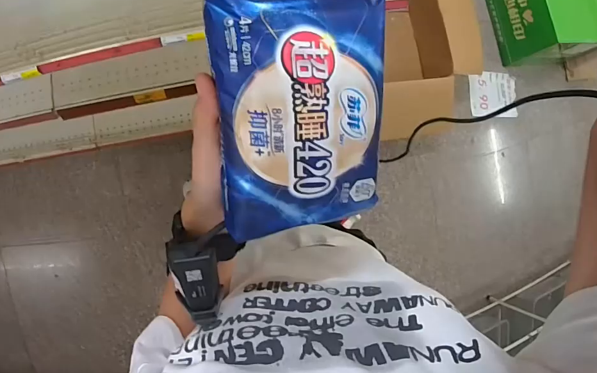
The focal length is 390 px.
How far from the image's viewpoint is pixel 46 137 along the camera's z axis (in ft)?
3.546

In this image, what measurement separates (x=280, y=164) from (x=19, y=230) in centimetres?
149.1

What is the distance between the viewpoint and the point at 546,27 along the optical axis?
1.325m

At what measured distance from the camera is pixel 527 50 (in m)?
1.479

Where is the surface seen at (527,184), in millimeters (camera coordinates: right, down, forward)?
(1162, 45, 1754)

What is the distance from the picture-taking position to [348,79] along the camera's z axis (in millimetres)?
198

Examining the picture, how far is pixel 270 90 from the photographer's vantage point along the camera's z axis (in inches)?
7.47

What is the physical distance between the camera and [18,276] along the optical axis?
124.3cm

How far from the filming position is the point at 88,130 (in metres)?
1.127

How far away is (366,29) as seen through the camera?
0.190 meters

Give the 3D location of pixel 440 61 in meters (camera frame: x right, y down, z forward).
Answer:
(0.541, -0.439, 1.343)

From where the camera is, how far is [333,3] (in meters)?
0.179

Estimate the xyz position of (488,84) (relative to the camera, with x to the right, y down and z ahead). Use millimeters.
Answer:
(881, -416, 1598)

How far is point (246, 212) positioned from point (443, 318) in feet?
0.594

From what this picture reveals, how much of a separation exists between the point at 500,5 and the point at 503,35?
14.2 centimetres
